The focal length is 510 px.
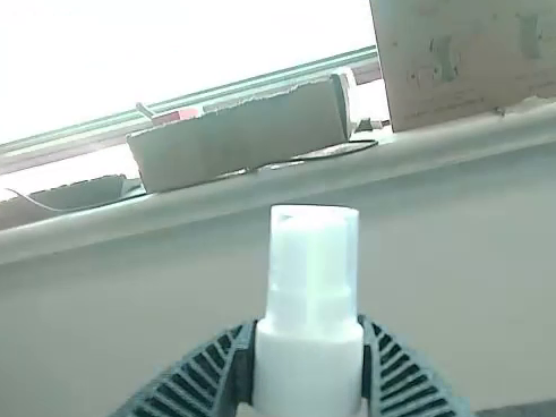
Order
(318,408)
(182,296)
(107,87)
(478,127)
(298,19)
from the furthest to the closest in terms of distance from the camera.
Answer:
(107,87), (298,19), (182,296), (478,127), (318,408)

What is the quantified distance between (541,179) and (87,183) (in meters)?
0.41

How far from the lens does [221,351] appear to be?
115 mm

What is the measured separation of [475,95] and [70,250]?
0.39 meters

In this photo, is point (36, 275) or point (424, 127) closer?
point (424, 127)

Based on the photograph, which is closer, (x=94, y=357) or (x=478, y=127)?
(x=478, y=127)

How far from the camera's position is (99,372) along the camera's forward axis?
0.51 meters

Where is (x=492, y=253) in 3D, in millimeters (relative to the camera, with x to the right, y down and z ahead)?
(182, 38, 426)

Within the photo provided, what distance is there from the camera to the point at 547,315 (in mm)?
428

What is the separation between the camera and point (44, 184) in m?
0.56

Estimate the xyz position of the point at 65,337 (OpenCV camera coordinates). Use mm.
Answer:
(-207, 126, 504)

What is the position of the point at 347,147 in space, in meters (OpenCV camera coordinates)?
(0.058, -0.050, 0.425)

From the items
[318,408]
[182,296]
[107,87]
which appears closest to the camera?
[318,408]

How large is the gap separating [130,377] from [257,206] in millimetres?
222

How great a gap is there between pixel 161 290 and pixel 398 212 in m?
0.23

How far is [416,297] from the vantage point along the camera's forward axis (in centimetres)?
44.4

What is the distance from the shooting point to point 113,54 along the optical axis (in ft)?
1.91

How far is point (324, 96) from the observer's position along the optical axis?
1.326 feet

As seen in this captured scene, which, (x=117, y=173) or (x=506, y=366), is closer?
(x=506, y=366)

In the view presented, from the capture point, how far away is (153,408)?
3.74 inches

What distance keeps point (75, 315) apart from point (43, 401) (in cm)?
10.6

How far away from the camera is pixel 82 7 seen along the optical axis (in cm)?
54.5

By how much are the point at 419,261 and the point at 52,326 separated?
1.164 ft
